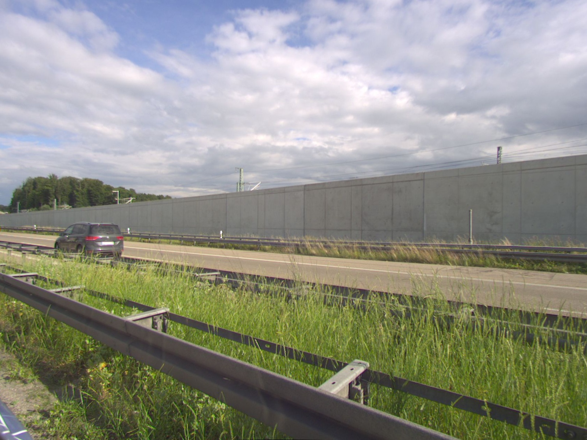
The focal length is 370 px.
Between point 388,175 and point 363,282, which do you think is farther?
point 388,175

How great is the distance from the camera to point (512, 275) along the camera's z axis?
12.7m

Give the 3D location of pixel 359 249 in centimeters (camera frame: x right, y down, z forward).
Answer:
(368, 163, 2065)

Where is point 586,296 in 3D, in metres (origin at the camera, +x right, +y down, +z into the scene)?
(6.77, 1.71, 8.74)

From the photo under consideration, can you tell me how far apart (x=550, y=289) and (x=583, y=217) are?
1283 cm

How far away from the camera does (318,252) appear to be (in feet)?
73.1

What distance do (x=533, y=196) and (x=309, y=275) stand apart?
51.3 feet

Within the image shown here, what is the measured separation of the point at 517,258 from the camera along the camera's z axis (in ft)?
51.9

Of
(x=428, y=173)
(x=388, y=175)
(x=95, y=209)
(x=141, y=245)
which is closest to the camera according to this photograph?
(x=141, y=245)

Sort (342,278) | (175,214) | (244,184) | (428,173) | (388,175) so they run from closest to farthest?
(342,278) < (428,173) < (388,175) < (175,214) < (244,184)

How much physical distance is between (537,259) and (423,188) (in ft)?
32.3

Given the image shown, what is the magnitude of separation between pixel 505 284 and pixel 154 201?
42430 millimetres

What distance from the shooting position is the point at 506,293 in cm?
890

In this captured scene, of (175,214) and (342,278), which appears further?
(175,214)

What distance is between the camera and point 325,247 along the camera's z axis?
22.4 meters

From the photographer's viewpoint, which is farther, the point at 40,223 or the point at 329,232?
the point at 40,223

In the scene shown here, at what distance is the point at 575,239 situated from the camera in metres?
19.5

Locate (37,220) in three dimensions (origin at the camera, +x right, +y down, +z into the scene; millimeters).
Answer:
(-48451, 80, 67589)

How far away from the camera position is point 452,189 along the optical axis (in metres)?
23.3

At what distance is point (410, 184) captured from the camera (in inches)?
984

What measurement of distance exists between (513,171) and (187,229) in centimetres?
3200

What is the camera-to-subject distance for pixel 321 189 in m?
29.7

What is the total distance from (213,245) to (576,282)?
24.6 m
